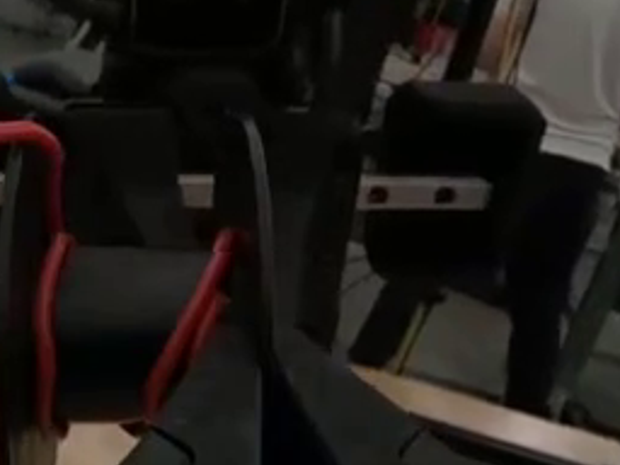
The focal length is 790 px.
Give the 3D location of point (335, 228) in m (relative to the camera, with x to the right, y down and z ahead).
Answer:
(0.006, -0.001, 0.218)

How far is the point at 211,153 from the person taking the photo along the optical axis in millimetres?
223

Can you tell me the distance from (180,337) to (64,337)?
0.018m

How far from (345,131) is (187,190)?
4.6 centimetres

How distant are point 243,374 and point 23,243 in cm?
4.8

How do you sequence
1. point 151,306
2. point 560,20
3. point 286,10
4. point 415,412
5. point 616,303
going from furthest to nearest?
point 616,303, point 560,20, point 415,412, point 286,10, point 151,306

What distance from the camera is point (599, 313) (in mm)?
2678

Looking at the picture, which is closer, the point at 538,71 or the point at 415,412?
the point at 415,412

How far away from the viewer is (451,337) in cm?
331.7

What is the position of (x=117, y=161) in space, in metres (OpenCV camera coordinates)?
(-0.049, -0.018, 0.194)

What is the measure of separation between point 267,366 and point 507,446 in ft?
2.352

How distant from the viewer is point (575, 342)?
2704 mm

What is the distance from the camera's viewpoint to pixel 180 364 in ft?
0.380

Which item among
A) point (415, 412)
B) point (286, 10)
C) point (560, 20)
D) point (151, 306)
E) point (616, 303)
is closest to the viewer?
point (151, 306)

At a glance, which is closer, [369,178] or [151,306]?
[151,306]

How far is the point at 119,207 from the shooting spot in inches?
7.48

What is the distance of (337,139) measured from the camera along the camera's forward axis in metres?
0.210

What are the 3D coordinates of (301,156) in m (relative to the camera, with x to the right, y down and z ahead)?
(-0.003, -0.020, 0.206)

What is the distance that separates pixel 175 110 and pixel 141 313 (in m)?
0.116

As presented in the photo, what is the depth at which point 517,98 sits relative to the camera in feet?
0.779

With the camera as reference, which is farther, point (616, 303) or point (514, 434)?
point (616, 303)

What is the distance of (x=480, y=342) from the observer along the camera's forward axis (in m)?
3.357
